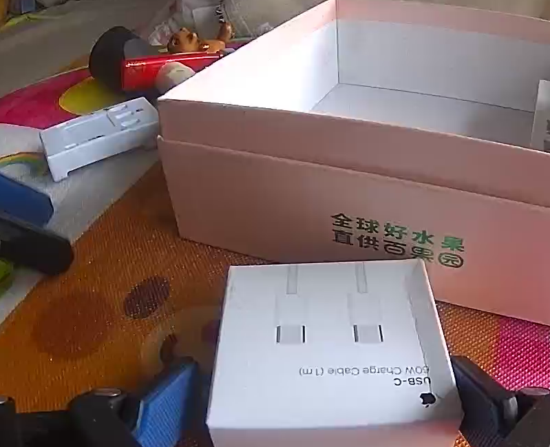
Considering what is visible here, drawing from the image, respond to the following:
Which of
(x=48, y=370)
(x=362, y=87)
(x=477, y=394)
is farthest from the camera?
(x=362, y=87)

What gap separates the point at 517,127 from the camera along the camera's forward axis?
0.291 meters

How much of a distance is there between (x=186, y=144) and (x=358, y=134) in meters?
0.068

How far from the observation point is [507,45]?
29.0 cm

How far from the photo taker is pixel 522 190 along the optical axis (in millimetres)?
146

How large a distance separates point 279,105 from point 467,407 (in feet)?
0.703

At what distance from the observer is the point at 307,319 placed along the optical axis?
0.137 m

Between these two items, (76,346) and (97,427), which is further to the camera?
(76,346)

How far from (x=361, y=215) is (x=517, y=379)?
0.079m

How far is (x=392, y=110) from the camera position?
319mm

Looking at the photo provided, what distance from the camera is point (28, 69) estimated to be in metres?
0.798

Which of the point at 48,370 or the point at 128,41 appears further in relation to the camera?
the point at 128,41

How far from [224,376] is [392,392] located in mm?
41

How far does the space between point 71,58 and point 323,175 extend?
2.495 ft

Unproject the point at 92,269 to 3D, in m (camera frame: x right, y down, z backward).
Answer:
(-0.082, 0.020, -0.220)

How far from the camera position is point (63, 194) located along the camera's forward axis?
276 mm

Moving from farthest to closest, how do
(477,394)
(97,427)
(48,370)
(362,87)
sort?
1. (362,87)
2. (48,370)
3. (477,394)
4. (97,427)

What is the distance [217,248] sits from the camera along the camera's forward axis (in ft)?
0.726

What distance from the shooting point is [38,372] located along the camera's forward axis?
0.174 metres

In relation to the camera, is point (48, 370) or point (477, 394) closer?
point (477, 394)

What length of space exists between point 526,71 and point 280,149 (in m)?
0.209

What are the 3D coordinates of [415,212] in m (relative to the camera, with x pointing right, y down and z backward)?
(0.046, -0.004, -0.166)

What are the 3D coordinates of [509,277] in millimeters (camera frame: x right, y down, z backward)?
(81, 18, -163)
